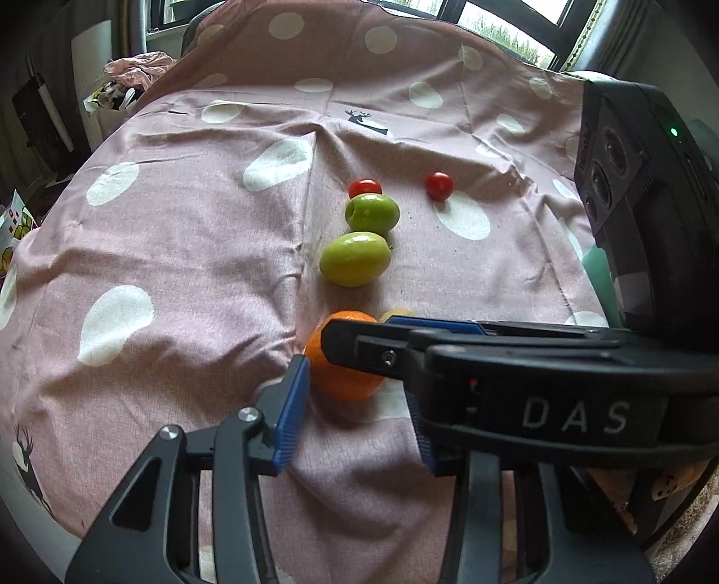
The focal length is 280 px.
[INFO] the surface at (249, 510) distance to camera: 4.2 cm
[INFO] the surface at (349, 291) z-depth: 18.2 cm
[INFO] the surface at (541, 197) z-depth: 26.1 cm
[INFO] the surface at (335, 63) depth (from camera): 37.6 cm
